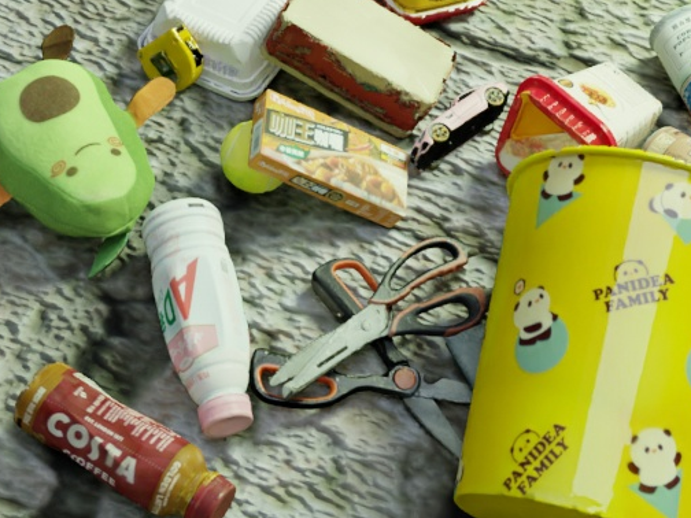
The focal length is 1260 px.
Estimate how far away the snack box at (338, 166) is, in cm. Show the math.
Edge pixels: (253, 125), (406, 194)
True span parallel to the image plane ≈ 15.0 cm
Span in the image = √((406 − 253)² + (194 − 125)²) = 168 px
Distance from the camera = focal length × true span ÷ span in the image = 1260 × 15.0 ÷ 168 = 112.5 cm
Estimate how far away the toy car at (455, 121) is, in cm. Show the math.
Edge pixels: (409, 160), (507, 87)
True span parallel to the image plane ≈ 11.6 cm
Span in the image = √((507 − 409)² + (160 − 87)²) = 122 px
Distance from the camera = focal length × true span ÷ span in the image = 1260 × 11.6 ÷ 122 = 119.8 cm
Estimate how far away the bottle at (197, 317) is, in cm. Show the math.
Edge pixels: (176, 200), (228, 436)
True span parallel to the image plane ≈ 19.7 cm
Span in the image = √((228 − 176)² + (436 − 200)²) = 242 px
Distance from the camera = focal length × true span ÷ span in the image = 1260 × 19.7 ÷ 242 = 102.6 cm
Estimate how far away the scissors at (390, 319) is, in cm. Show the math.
Edge pixels: (265, 383), (487, 296)
True span parallel to the image plane ≈ 19.7 cm
Span in the image = √((487 − 265)² + (383 − 296)²) = 238 px
Distance from the camera = focal length × true span ÷ span in the image = 1260 × 19.7 ÷ 238 = 104.3 cm
